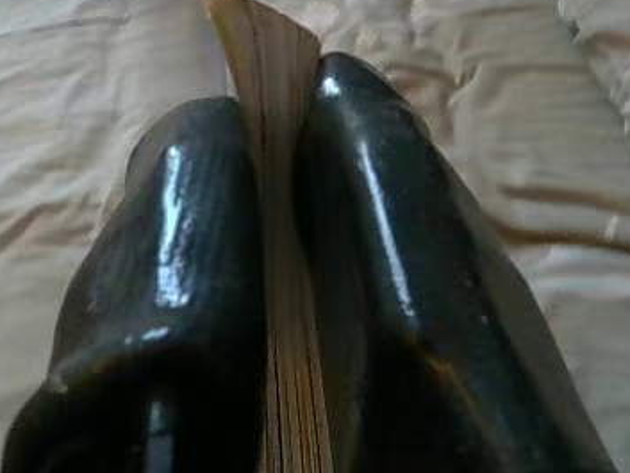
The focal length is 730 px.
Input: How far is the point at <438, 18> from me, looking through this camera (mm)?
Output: It's roughly 616 millimetres from the lens.
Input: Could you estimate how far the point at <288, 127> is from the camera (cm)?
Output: Approximately 9 centimetres.
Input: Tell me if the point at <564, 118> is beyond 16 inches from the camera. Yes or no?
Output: Yes.
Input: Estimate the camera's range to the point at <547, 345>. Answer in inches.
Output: The camera is 3 inches from the point at <547, 345>.
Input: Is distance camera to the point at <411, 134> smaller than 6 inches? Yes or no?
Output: Yes.
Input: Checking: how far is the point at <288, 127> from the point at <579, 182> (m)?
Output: Just about 0.44 metres.
